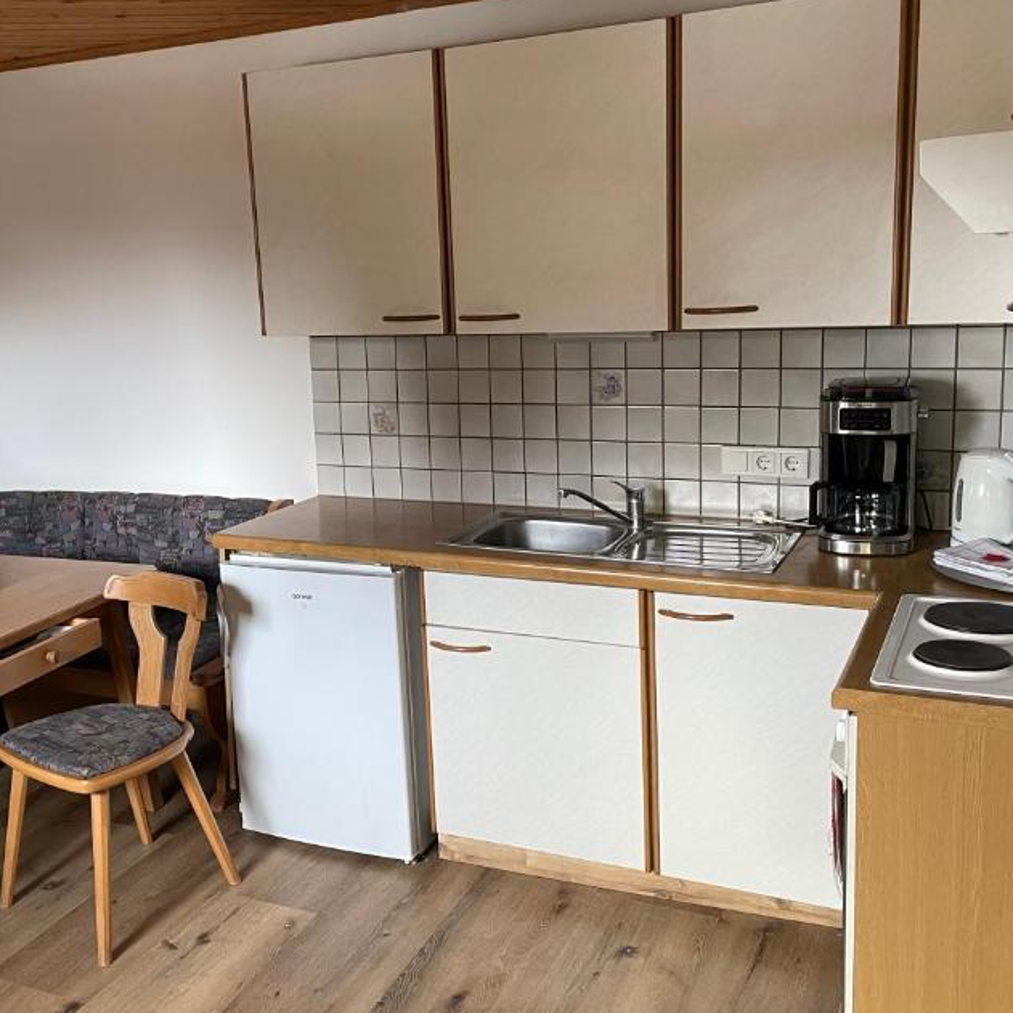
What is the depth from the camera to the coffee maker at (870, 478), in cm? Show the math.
Opposite edges: (867, 379), (861, 556)
Actual span across the view ≈ 38.5 cm
Span in pixels = √((867 - 861)² + (556 - 379)²) = 177 px
Focal length ≈ 1260 px
Distance from the camera = focal length × actual span / span in pixels = 1260 × 38.5 / 177 = 274.1 cm
